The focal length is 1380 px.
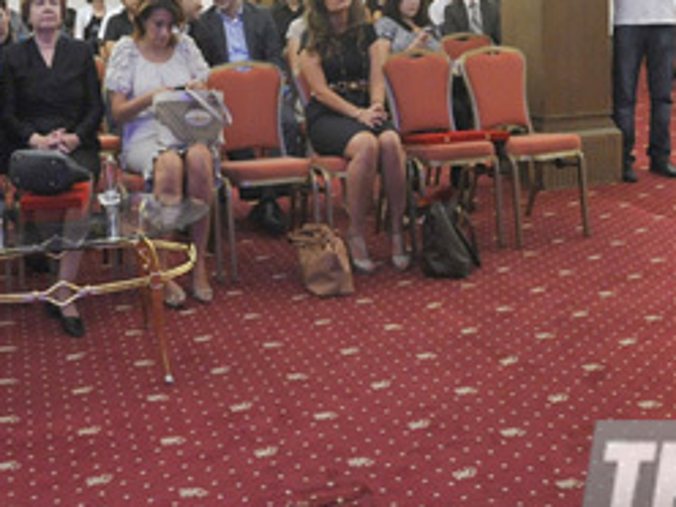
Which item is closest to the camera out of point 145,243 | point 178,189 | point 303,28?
point 145,243

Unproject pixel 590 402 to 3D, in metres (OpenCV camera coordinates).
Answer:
(0.77, 0.45, 4.15)

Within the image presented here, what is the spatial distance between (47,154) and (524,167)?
350 cm

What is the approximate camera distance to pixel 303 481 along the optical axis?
3.67 metres

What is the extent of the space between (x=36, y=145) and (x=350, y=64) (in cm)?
156

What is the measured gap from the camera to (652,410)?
13.2ft

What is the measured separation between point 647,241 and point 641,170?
2.14 m

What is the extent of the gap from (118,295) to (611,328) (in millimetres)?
2296

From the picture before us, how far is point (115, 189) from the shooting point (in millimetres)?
5142

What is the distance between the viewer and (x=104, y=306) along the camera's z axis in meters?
5.97

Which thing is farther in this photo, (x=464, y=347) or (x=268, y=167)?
(x=268, y=167)

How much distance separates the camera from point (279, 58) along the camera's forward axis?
320 inches

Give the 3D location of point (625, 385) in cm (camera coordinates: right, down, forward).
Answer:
(90, 42, 428)

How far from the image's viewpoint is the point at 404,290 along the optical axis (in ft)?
19.1

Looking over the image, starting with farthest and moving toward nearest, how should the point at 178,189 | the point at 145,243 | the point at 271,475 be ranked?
1. the point at 178,189
2. the point at 145,243
3. the point at 271,475

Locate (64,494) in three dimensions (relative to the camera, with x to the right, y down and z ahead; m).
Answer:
(-0.71, 0.63, 3.73)

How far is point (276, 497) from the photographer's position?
357cm

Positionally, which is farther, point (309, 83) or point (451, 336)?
point (309, 83)

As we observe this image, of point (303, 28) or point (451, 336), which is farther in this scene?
point (303, 28)

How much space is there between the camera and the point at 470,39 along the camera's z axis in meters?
8.41

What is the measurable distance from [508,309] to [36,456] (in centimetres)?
202

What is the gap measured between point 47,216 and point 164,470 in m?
1.68

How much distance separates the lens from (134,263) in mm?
6609
